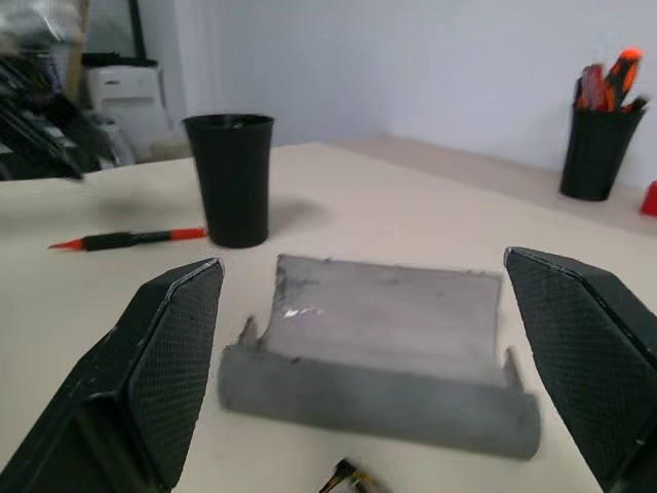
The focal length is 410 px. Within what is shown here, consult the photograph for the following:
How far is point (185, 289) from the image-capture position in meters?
0.08

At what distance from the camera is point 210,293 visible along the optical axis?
9.2 centimetres

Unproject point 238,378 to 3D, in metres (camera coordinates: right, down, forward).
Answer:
(-0.044, 0.066, 0.203)

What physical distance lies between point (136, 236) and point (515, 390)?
350 mm

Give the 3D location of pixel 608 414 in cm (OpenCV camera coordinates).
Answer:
(4.5, 2.7, 6.5)

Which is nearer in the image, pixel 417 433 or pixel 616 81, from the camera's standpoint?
pixel 417 433

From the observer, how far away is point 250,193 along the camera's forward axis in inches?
14.34

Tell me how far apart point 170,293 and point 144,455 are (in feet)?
0.09

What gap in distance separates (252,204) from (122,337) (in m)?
0.31

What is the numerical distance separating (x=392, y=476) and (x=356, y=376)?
1.83 inches

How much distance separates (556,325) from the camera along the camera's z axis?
79 mm

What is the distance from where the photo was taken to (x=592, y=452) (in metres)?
0.07

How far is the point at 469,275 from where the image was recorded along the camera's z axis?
0.25 m

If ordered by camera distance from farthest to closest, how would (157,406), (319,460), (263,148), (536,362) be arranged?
(263,148) → (319,460) → (536,362) → (157,406)

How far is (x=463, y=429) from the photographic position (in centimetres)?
19.3

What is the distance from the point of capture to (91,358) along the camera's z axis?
0.06m

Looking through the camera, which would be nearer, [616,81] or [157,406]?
[157,406]

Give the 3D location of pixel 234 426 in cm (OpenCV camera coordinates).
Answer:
(-4.8, 9.4, 21.3)

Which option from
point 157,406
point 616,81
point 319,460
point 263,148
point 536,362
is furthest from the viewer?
point 616,81

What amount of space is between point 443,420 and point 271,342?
11.6cm

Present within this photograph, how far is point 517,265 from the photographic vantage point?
9.5 centimetres

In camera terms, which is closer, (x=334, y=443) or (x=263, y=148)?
(x=334, y=443)

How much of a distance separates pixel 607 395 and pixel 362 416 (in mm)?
154
